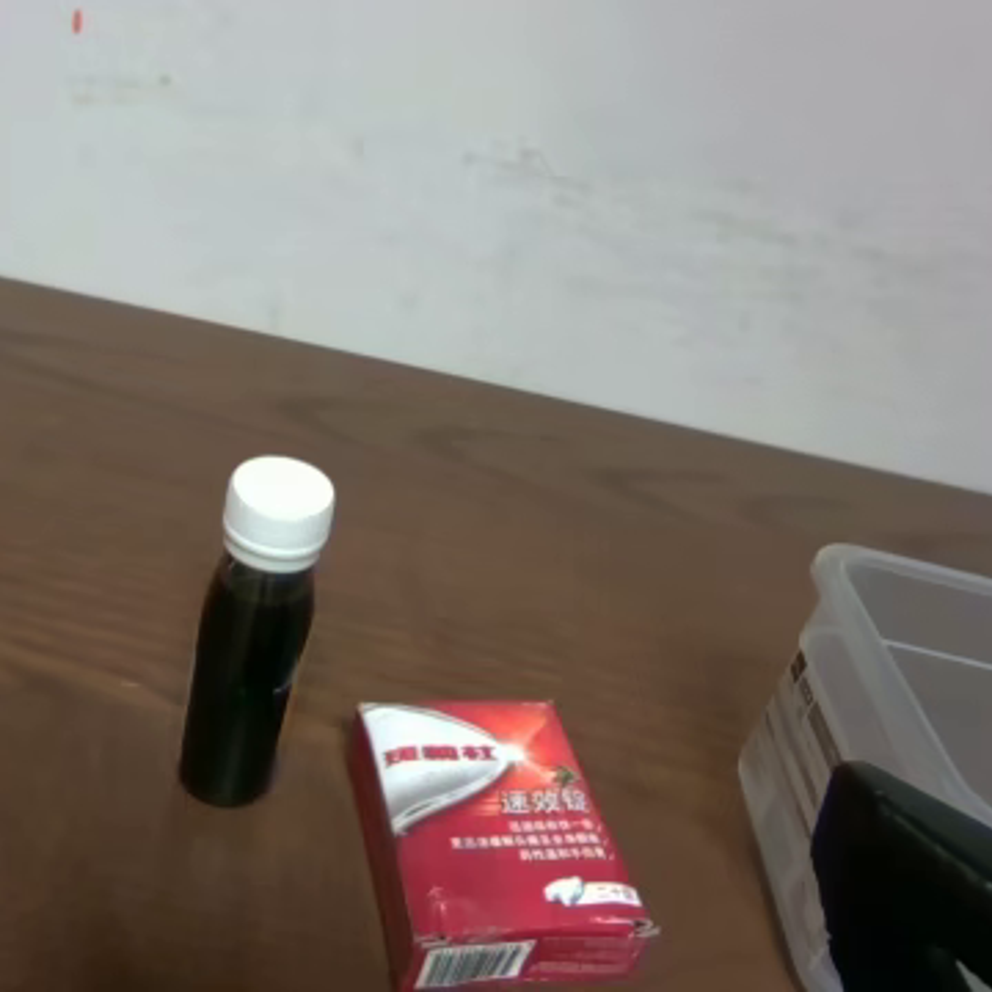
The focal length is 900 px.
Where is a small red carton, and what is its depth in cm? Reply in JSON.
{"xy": [508, 899], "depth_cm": 24.4}
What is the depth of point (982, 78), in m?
0.494
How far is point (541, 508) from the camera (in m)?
0.490
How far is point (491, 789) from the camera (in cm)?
27.4
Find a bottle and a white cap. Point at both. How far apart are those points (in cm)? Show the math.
Bottle: pixel (257, 621), depth ≈ 25.1 cm
White cap: pixel (282, 491), depth ≈ 23.9 cm
Offset across the image ≈ 3.7 cm
Depth offset = 25.1 − 23.9 = 1.2 cm
Total distance = √(offset across the image² + depth offset²) = √(3.7² + 1.2²) = 3.9 cm
